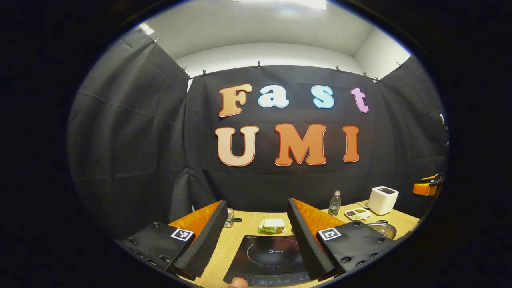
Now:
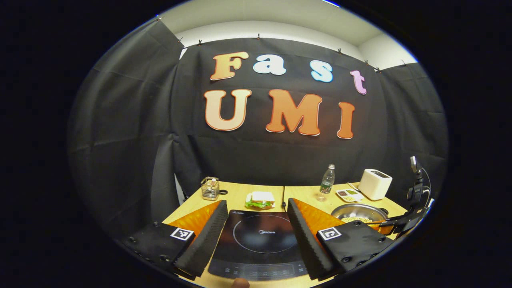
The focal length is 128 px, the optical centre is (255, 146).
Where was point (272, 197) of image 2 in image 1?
[282, 223]
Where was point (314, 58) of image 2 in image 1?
[314, 83]
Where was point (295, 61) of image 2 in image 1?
[297, 90]
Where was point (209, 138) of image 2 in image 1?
[223, 173]
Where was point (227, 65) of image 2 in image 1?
[233, 99]
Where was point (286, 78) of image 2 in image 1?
[290, 110]
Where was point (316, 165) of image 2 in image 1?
[325, 191]
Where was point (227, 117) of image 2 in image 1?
[238, 154]
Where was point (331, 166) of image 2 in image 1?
[337, 192]
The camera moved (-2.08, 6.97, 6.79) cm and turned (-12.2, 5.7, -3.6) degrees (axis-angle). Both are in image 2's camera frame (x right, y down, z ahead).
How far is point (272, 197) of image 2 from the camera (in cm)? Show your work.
In image 1: (282, 223)
Lens distortion: too large to triangulate
Depth by eye ≈ 55.3 cm
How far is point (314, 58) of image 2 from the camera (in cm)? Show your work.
In image 1: (314, 83)
Lens distortion: too large to triangulate
Depth by eye ≈ 70.5 cm
